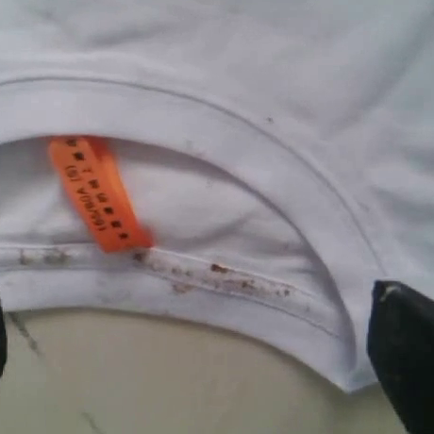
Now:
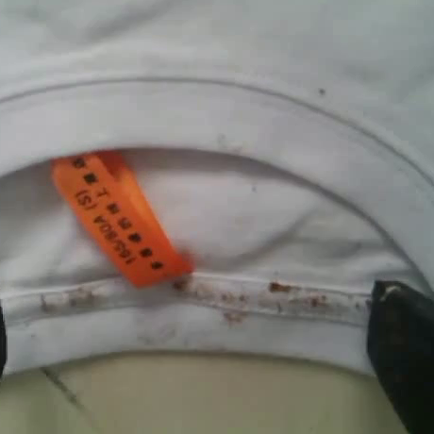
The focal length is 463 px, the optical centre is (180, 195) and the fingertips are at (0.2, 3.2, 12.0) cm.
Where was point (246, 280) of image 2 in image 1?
[193, 259]
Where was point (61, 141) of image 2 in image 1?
[59, 122]
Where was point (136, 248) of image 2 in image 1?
[109, 219]
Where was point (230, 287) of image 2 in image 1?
[180, 263]
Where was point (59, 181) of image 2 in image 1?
[53, 154]
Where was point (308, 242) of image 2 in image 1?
[247, 236]
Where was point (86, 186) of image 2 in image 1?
[74, 162]
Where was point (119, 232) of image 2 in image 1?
[96, 204]
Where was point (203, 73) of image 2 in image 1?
[181, 88]
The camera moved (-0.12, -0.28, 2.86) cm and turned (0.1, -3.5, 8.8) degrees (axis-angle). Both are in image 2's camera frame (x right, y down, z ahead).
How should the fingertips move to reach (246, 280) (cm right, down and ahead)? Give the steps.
In image 1: (193, 259)
Lens distortion: small
Corrected for the turn = (193, 259) rotated by (-0.1, 3.5, -8.8) degrees = (231, 255)
Parallax in y = 255 - 280 = -25 px
Pixels from centre = 255 - 195 = 60 px
Depth = (focal length * move down - pixels from centre * move ahead) / parallax = (463 * (-0.28) - 60 * 2.86) / (-25) = (-129.64 - 171.6) / (-25) = -301.24 / (-25) = 12.0 cm
Right of the camera = (x - centre x) * depth / focal length = (246 - 180) * 12.0 / 463 = 1.7 cm
Down from the camera = (y - centre y) * depth / focal length = (280 - 195) * 12.0 / 463 = 2.2 cm
Offset = (right, down, depth) - fingertips = (1.7, 2.2, 12.0) - (0.2, 3.2, 12.0) = (1.5, -1.0, 0.0) cm
Would the fingertips close on that exact spot? yes
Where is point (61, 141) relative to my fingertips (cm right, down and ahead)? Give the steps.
In image 1: (59, 122)
Lens distortion: small
Corrected for the turn = (59, 122) rotated by (-0.1, 3.5, -8.8) degrees = (79, 141)
Parallax in x = 79 - 61 = 18 px
Pixels from centre = 79 - 180 = -101 px
Depth = (focal length * move right - pixels from centre * move ahead) / parallax = (463 * (-0.12) - (-101) * 2.86) / 18 = (-55.56 - (-288.86)) / 18 = 233.3 / 18 = 13.0 cm
Right of the camera = (x - centre x) * depth / focal length = (61 - 180) * 13.0 / 463 = -3.3 cm
Down from the camera = (y - centre y) * depth / focal length = (141 - 195) * 13.0 / 463 = -1.5 cm
Offset = (right, down, depth) - fingertips = (-3.3, -1.5, 13.0) - (0.2, 3.2, 12.0) = (-3.5, -4.7, 1.0) cm
Would the fingertips close on that exact spot? no
